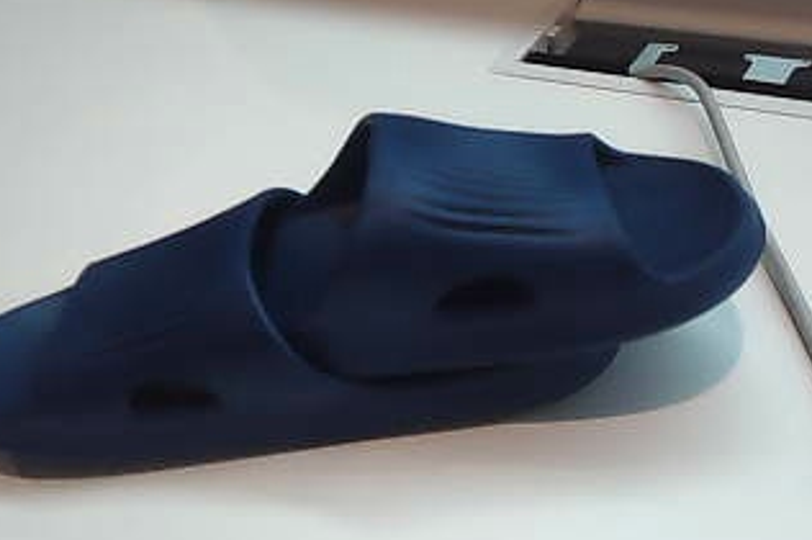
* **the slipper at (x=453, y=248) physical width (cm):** 9
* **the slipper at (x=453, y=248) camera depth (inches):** 16
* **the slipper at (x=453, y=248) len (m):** 0.18
